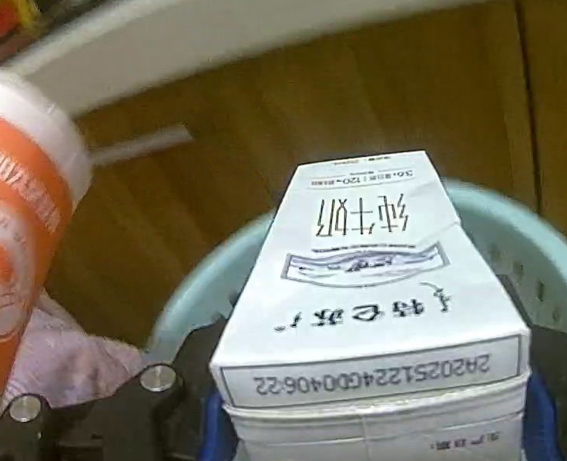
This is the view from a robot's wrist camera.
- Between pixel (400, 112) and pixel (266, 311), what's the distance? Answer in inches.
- 9.4 inches
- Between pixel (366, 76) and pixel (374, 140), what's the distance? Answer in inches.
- 2.0 inches
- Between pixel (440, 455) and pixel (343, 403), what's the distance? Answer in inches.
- 0.9 inches
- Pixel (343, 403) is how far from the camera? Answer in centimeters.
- 7.8 centimeters
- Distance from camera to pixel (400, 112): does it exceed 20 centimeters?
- yes
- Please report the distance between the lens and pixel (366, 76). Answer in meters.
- 0.283 meters
